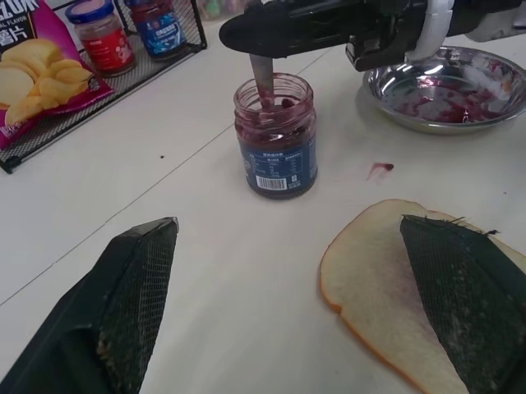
Seen from the camera, the round steel dish at 459,90 lies at a depth of 31.2 cm.
The slice at 367,283 appears at a camera distance of 18.7 cm.
The camera sees the jam at 276,135 at a depth of 20.7 cm.
